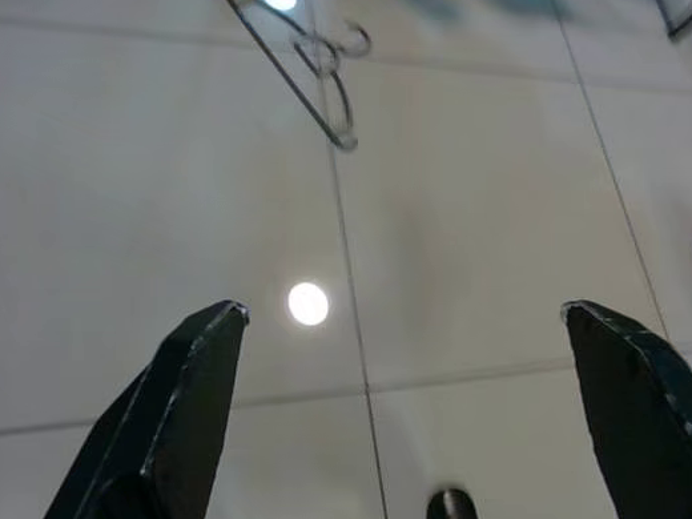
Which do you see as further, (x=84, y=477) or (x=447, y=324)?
(x=447, y=324)

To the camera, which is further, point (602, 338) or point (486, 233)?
point (486, 233)

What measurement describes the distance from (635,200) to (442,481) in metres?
0.66

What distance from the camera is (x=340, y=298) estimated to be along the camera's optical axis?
0.76 m

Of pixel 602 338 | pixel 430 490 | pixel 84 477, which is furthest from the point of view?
pixel 430 490

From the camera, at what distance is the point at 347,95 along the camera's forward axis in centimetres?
87.2

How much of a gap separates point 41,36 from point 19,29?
0.04 metres

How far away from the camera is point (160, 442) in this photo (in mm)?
72

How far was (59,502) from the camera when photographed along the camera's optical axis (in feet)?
0.22

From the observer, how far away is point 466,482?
0.71m

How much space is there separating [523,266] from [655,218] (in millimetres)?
350

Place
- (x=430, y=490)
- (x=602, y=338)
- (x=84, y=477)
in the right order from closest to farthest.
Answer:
1. (x=84, y=477)
2. (x=602, y=338)
3. (x=430, y=490)

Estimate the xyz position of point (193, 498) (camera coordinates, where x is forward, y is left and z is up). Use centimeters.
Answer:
(8.2, 2.3, -3.6)

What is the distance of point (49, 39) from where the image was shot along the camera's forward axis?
820mm

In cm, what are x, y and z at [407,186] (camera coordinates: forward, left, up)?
(85.0, -9.8, 11.5)

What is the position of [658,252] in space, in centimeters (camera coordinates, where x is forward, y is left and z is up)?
(98.4, -58.1, 1.4)

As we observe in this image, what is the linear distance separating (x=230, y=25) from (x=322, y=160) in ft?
0.86

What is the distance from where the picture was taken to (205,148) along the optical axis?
78.8 cm

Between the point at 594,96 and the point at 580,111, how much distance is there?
63mm

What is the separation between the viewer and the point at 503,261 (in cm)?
85.9

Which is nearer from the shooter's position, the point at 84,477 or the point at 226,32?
the point at 84,477

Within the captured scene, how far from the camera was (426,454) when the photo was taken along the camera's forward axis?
2.334ft

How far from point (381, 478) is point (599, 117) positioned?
81.8 centimetres
